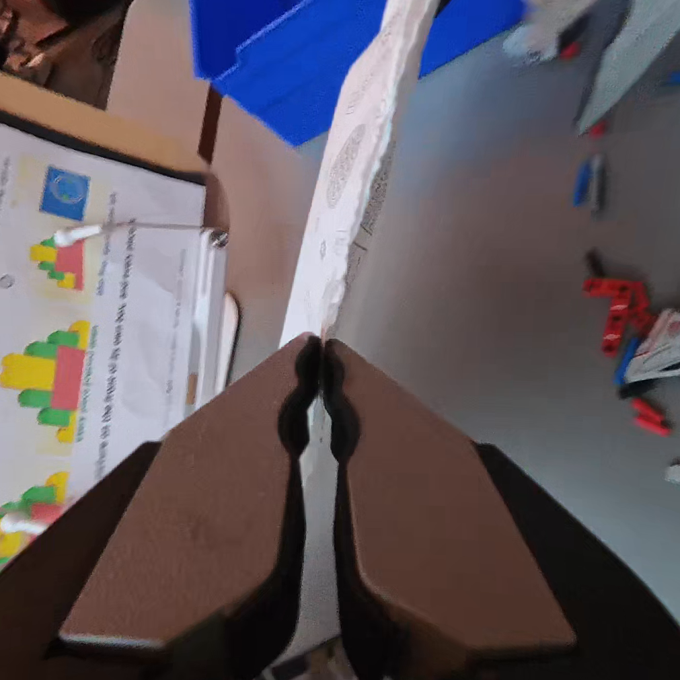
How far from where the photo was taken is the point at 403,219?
14.95 inches

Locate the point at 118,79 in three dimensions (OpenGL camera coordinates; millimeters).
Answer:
(-248, 285, -627)

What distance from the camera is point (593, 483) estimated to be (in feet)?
0.892

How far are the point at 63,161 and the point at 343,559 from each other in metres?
0.338

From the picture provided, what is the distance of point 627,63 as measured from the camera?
203 mm

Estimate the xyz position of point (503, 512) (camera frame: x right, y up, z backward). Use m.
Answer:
(0.025, -0.027, -0.081)

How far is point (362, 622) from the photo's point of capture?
2.70 inches

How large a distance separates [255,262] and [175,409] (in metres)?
0.161

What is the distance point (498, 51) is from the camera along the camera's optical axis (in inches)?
15.06

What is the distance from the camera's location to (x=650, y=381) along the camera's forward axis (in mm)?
273

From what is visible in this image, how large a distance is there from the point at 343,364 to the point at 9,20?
10.570 ft

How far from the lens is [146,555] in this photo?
7.2 cm

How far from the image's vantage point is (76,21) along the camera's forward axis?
88.82 inches

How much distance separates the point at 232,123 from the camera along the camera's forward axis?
1.652ft

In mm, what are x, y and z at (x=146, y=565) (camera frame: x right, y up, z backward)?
(-27, -31, -70)
